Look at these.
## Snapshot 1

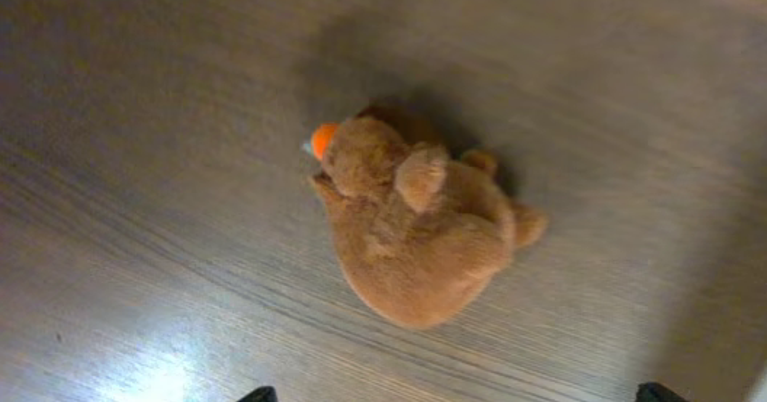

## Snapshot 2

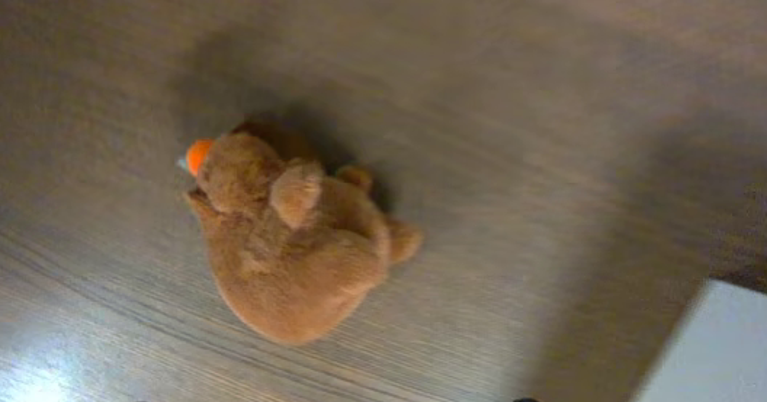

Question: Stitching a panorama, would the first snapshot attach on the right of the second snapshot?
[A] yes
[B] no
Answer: [B]

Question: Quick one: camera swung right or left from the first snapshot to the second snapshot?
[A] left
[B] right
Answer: [B]

